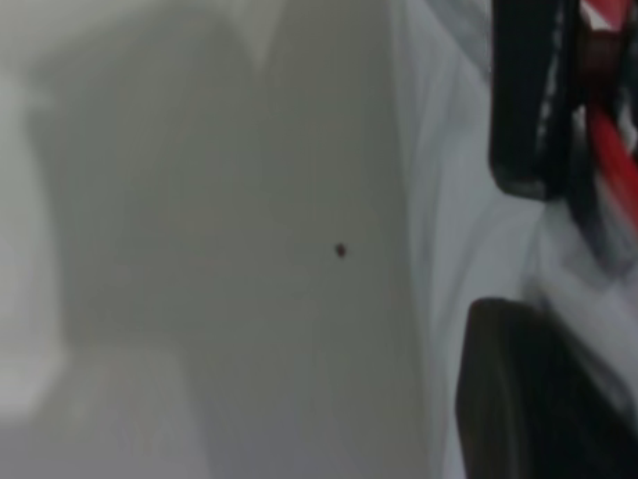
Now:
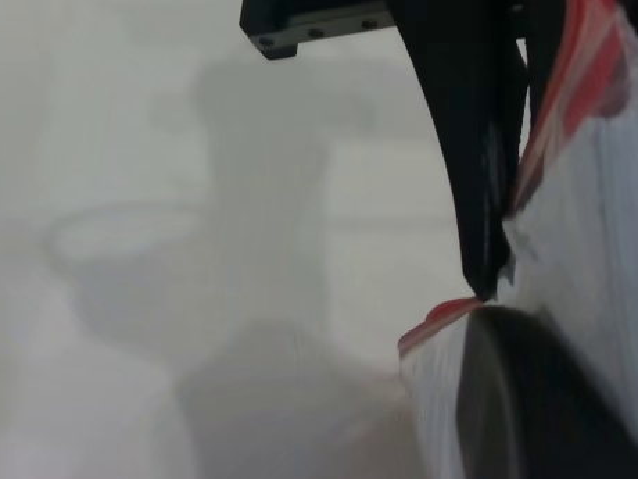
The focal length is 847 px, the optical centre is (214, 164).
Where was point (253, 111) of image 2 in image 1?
out of view
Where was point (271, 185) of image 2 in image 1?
out of view
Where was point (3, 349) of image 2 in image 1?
out of view
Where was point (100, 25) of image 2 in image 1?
out of view
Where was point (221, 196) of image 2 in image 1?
out of view
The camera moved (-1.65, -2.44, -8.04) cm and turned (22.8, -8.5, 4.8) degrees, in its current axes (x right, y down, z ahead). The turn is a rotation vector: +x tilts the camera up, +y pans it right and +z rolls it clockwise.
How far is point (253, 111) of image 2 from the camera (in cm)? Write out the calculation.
Same point in image 1: out of view, so can't triangulate
Depth ≈ 41.5 cm
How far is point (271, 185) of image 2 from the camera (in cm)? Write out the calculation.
Same point in image 1: out of view, so can't triangulate
Depth ≈ 39.3 cm
